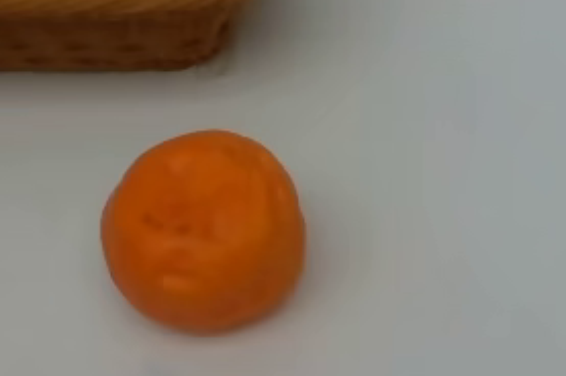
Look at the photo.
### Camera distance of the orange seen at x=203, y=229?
Approx. 41.9 cm

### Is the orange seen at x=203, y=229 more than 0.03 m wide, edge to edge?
Yes

